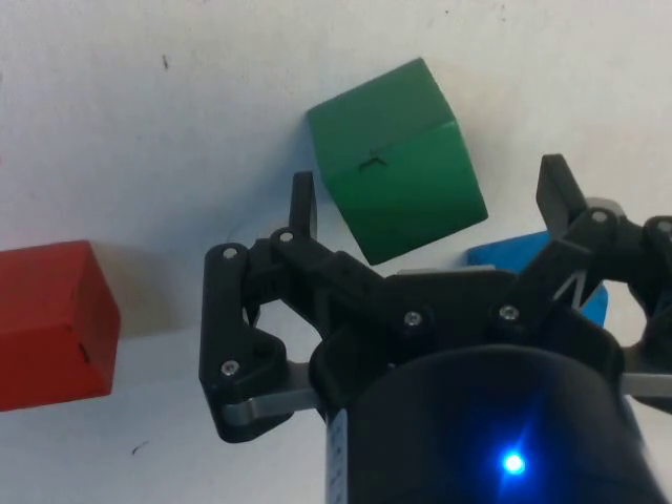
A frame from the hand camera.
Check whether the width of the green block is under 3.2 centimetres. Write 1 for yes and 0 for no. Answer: 0
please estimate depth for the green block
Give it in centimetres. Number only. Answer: 22.1
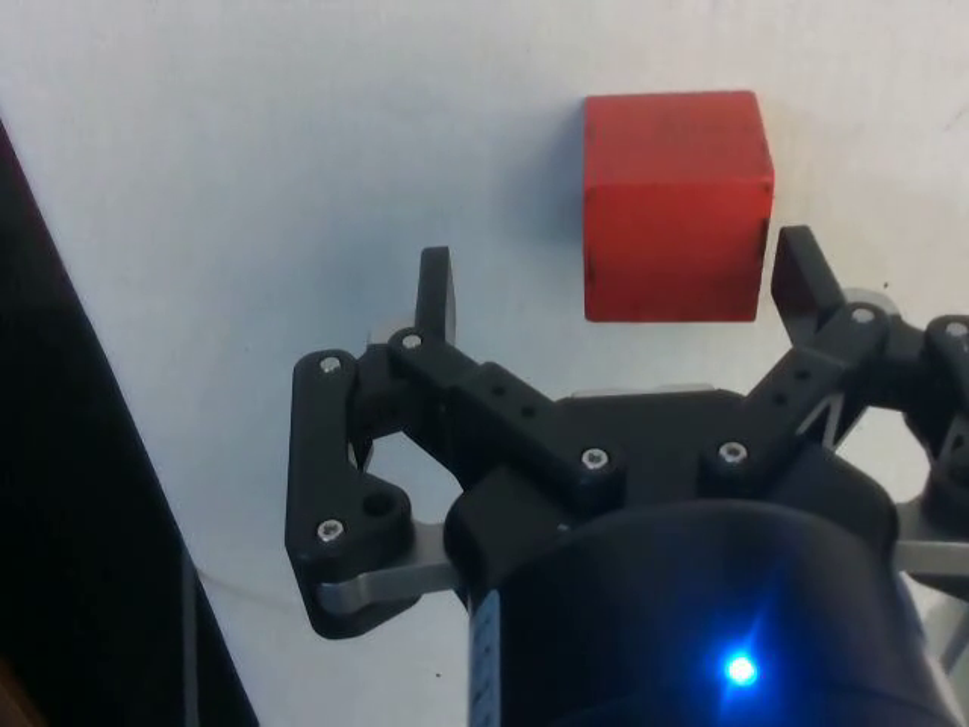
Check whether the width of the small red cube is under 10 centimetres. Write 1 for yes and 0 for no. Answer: 1
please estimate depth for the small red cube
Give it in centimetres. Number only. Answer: 24.7
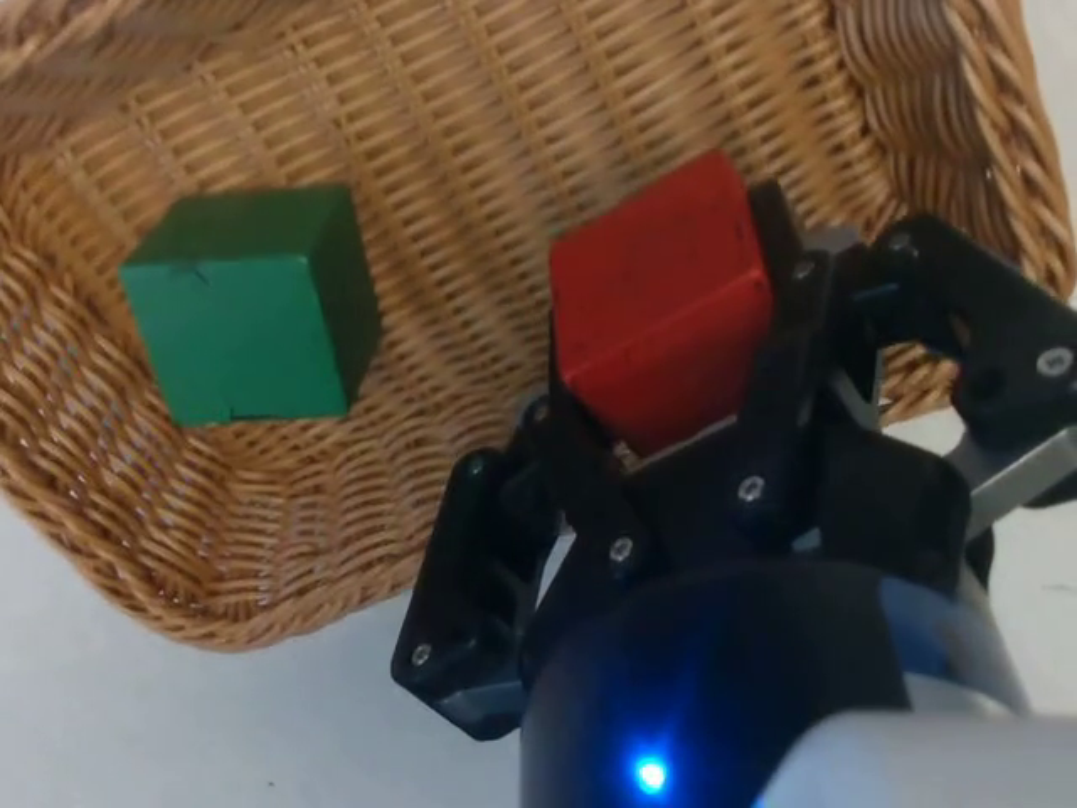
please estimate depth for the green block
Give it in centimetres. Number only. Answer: 26.6
